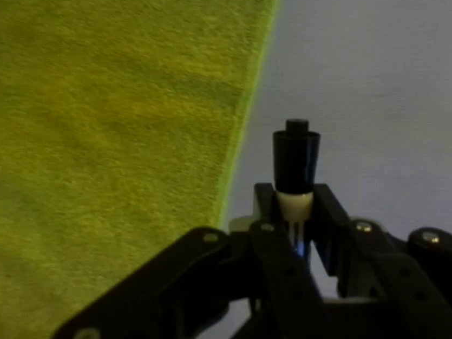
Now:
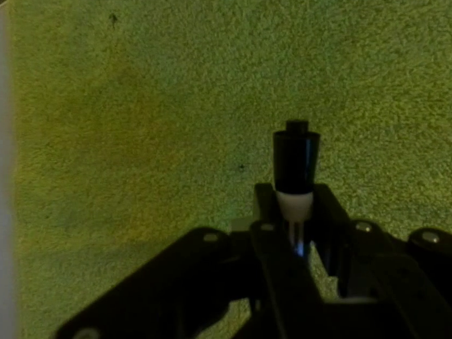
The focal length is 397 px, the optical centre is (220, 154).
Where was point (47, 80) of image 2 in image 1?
out of view
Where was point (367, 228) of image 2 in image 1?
on the gripper
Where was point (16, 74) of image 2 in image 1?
out of view
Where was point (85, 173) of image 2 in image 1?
out of view
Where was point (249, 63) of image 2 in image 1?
out of view
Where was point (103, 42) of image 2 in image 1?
out of view
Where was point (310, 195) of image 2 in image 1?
on the gripper
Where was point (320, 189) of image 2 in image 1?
on the gripper
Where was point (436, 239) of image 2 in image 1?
on the gripper
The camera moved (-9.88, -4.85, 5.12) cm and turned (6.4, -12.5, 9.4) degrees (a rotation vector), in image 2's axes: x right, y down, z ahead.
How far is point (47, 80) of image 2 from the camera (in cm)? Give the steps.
Same point in image 1: out of view, so can't triangulate
Depth ≈ 25.4 cm
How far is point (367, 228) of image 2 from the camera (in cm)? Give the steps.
Same point in image 1: it moves with the camera, so can't triangulate
Depth ≈ 12.7 cm
